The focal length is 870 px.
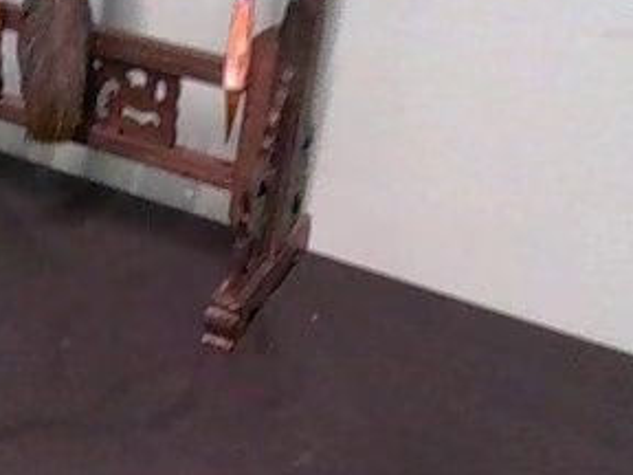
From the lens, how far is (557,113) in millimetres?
381

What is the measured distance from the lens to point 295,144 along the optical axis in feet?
1.20

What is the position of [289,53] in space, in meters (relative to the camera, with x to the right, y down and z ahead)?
(-0.012, -0.071, 0.347)

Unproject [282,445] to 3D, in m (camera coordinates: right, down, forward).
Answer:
(-0.013, 0.077, 0.316)

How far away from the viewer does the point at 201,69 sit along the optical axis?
14.25 inches

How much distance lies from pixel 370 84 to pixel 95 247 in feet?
0.50

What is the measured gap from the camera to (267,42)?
350 mm

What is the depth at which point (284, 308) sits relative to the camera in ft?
1.30

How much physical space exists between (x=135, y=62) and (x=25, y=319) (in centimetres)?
12.0

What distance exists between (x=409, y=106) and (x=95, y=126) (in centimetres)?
14.2

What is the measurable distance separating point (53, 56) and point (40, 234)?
0.10m

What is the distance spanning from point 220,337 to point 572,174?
0.17m

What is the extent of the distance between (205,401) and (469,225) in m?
0.16

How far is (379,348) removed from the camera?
0.38 m

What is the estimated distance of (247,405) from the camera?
33.3 cm

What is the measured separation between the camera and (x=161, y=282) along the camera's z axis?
399mm

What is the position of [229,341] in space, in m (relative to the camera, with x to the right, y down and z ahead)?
(-0.037, 0.044, 0.362)

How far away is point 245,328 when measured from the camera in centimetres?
37.5
